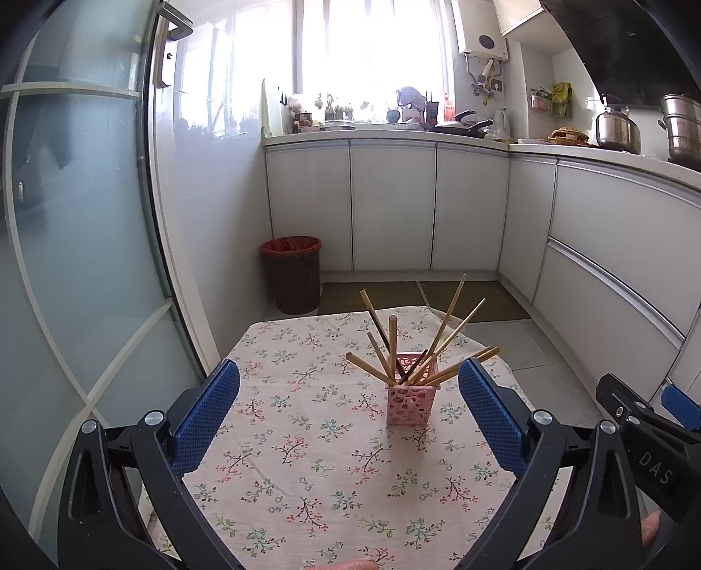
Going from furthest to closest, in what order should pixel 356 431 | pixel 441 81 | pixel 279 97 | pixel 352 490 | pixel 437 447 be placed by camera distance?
pixel 441 81
pixel 279 97
pixel 356 431
pixel 437 447
pixel 352 490

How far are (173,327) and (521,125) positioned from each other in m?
1.93

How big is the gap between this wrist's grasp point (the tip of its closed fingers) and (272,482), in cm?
30.9

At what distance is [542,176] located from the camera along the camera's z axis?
0.84 metres

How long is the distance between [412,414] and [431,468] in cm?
9.2

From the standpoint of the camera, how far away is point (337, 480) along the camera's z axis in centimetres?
30.4

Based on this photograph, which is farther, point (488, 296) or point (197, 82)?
point (488, 296)

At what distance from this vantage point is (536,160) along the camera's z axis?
0.85m

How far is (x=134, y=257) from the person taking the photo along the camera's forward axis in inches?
12.39

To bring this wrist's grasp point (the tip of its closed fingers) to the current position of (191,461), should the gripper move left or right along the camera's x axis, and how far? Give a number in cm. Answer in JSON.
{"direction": "left", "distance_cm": 5.2}

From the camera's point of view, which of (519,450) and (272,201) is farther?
(272,201)

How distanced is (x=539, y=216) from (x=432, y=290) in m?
0.65

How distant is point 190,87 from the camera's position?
47.9cm

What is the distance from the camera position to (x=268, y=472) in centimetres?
30.8

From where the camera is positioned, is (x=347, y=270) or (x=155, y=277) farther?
(x=347, y=270)

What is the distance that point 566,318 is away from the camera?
2.484 ft

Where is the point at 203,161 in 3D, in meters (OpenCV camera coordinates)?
(-0.424, -0.361, 0.633)

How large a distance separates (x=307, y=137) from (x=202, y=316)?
0.92m

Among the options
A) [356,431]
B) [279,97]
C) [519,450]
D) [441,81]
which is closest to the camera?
[519,450]

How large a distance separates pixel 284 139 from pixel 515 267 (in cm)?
124.7

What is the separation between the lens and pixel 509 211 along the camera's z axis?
1151 mm

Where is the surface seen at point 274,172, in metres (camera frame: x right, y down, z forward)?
(-0.356, -0.536, 1.151)

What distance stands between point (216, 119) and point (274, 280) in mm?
686

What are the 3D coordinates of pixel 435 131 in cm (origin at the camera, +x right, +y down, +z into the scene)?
(44.5, -82.2, 121.4)

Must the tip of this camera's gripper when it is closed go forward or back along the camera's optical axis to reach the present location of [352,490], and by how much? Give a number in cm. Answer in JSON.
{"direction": "forward", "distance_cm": 15.8}

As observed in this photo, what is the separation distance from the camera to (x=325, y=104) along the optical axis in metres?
1.48

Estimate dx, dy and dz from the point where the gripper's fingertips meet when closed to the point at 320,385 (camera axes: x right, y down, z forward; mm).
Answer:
(-57, 147, 347)
